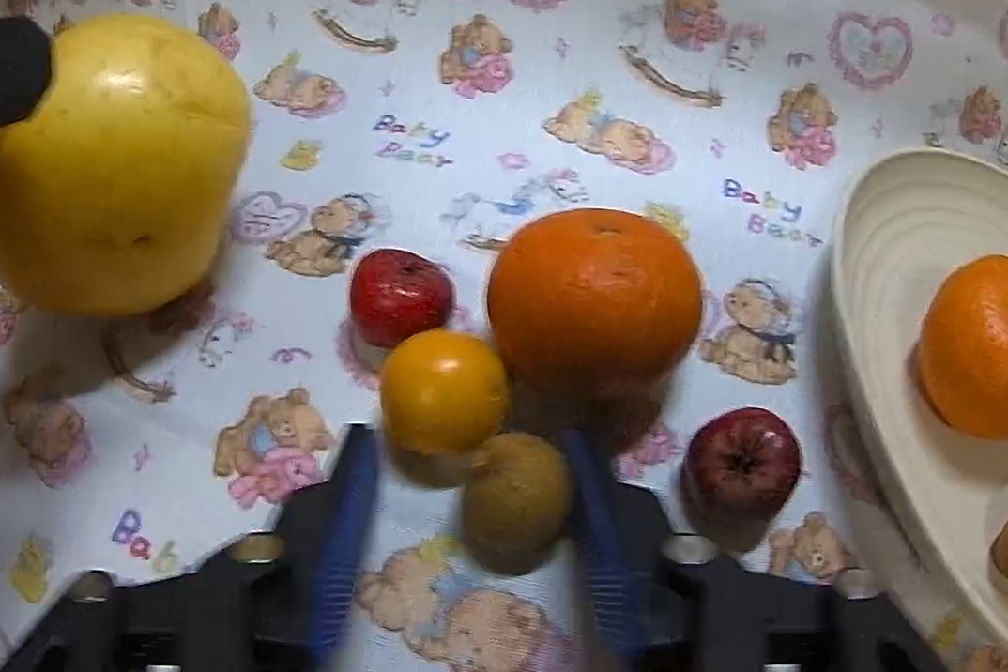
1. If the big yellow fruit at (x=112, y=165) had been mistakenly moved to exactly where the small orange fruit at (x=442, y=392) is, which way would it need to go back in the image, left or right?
Left.
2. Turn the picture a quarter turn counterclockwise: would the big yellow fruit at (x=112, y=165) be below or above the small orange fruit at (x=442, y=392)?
Below.
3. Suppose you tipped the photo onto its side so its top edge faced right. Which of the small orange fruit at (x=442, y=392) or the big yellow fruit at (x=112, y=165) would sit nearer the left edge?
The small orange fruit.
